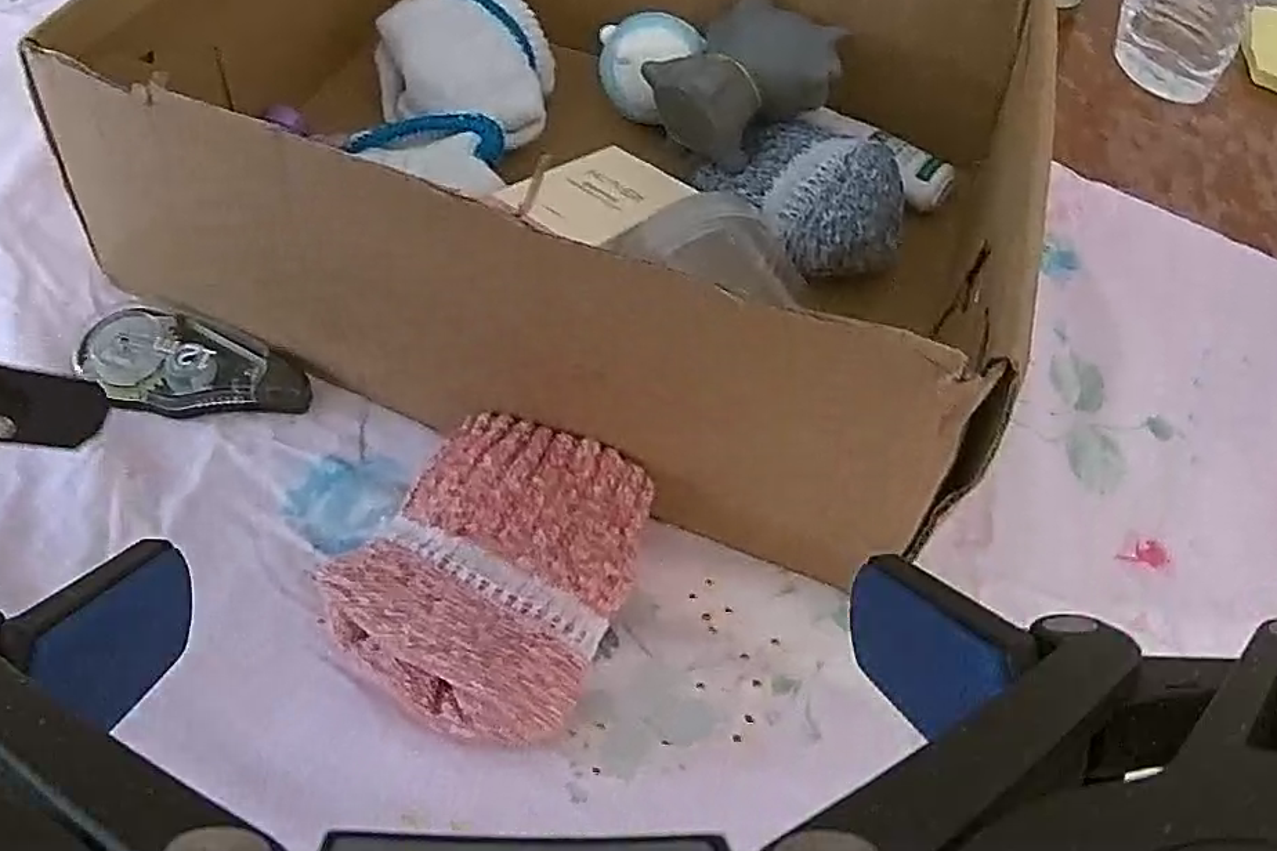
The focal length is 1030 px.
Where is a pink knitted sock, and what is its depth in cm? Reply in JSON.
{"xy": [478, 603], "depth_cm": 24.0}
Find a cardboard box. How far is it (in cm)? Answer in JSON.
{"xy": [802, 441], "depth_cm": 23.2}
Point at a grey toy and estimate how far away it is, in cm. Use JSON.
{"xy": [763, 67], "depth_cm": 35.8}
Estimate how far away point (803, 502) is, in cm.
25.1
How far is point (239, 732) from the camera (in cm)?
24.8
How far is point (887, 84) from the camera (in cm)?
39.1
